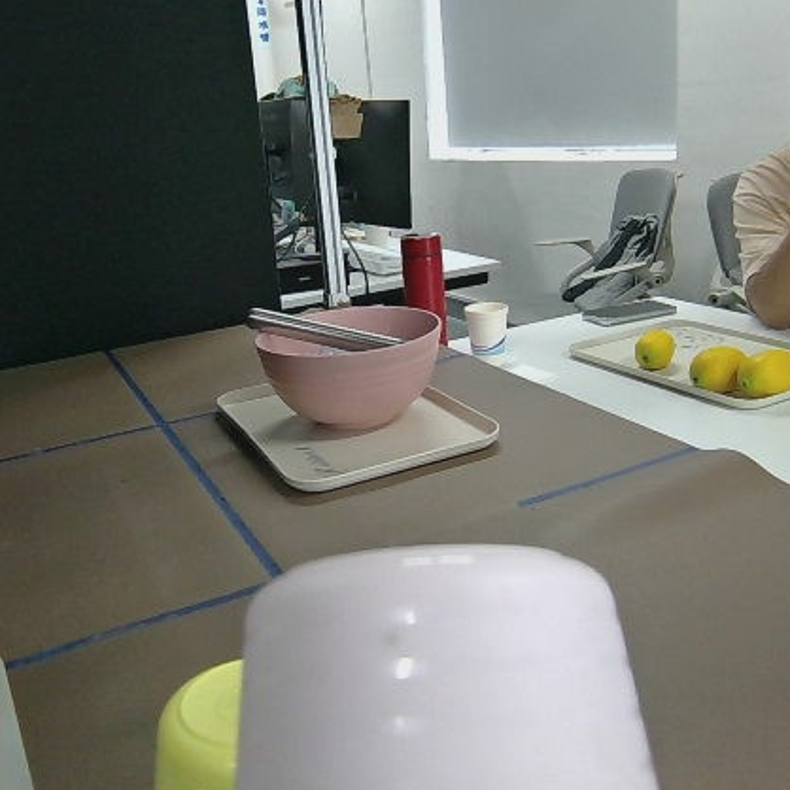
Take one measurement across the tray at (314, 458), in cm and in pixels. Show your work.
Actual span ≈ 24.7 cm
Edges: (245, 436), (491, 442)
Span in the image = √((491 - 245)² + (442 - 436)²) = 246 px
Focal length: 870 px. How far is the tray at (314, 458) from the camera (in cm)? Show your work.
Distance from the camera = focal length × actual span / span in the image = 870 × 24.7 / 246 = 87.4 cm
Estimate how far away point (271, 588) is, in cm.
12.4
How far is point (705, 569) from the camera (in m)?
0.595
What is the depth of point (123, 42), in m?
1.290
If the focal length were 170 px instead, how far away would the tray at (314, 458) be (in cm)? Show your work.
Distance from the camera = focal length × actual span / span in the image = 170 × 24.7 / 246 = 17.1 cm
